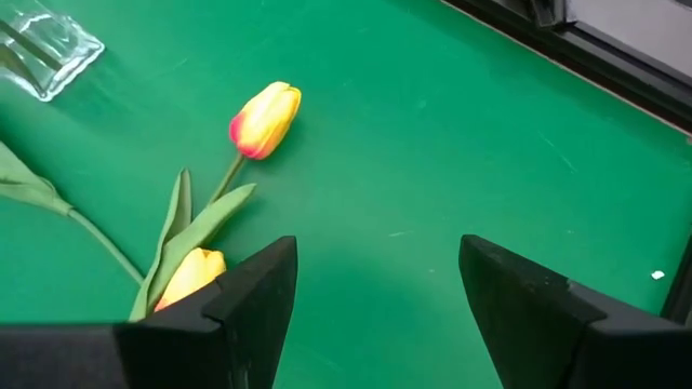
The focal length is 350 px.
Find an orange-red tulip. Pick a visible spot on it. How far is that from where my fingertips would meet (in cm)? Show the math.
Where the fingertips would meet: pixel (379, 250), depth ≈ 10.9 cm
Orange-red tulip: pixel (265, 117), depth ≈ 20.3 cm
Ahead = object depth - fingertip depth = 20.3 - 10.9 = 9.4 cm
Right of the fingertips ≈ -5.7 cm
Down from the fingertips ≈ -6.2 cm
Straight-line distance = √(ahead² + right² + down²) = √(9.4² + (-5.7)² + (-6.2)²) = 12.6 cm
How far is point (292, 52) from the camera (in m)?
0.247
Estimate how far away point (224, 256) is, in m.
0.213
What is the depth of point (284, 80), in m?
0.241
